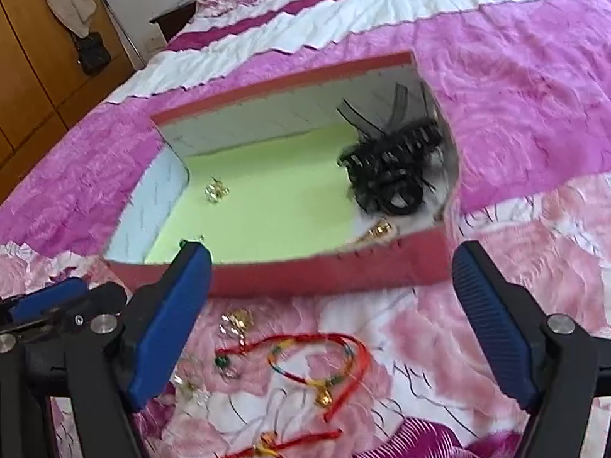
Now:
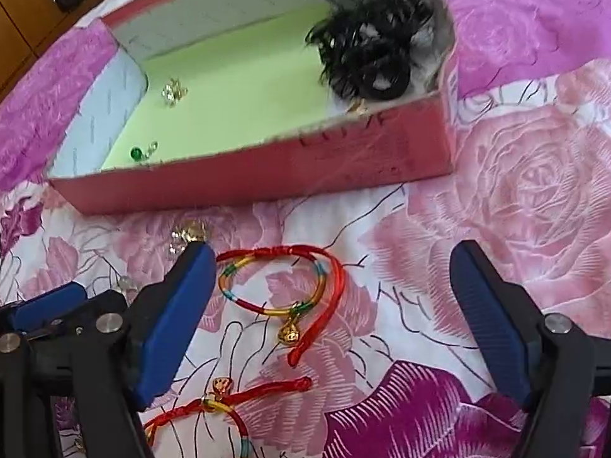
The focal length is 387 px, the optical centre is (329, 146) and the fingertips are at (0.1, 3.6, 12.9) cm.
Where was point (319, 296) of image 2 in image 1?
[348, 371]
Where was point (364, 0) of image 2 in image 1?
[387, 131]
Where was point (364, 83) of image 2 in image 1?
[384, 201]
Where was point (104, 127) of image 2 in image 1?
[152, 216]
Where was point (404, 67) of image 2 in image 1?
[418, 189]
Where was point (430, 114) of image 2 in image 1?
[438, 238]
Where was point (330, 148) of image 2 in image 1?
[359, 262]
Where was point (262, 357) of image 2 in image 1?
[302, 416]
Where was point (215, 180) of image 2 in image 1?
[263, 281]
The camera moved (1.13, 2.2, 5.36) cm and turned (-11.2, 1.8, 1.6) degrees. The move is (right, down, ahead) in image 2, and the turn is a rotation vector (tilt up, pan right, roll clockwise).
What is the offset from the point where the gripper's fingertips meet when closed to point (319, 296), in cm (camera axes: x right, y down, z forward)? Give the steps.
In image 1: (348, 371)
Lens distortion: too large to triangulate
Depth by eye ≈ 15.6 cm
Right of the camera ≈ -0.4 cm
Down from the camera ≈ 6.4 cm
From the fingertips = (right, down, depth) − fingertips = (-0.4, 6.4, 15.6) − (0.1, 3.6, 12.9) = (-0.5, 2.8, 2.7) cm
If I closed now, would that point be between the fingertips? no
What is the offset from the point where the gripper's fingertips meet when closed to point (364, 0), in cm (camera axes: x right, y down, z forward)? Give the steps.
In image 1: (387, 131)
Lens distortion: too large to triangulate
Depth by eye ≈ 22.8 cm
Right of the camera ≈ 2.2 cm
Down from the camera ≈ -9.0 cm
From the fingertips = (right, down, depth) − fingertips = (2.2, -9.0, 22.8) − (0.1, 3.6, 12.9) = (2.1, -12.6, 9.9) cm
If I closed now, would that point be between the fingertips? no
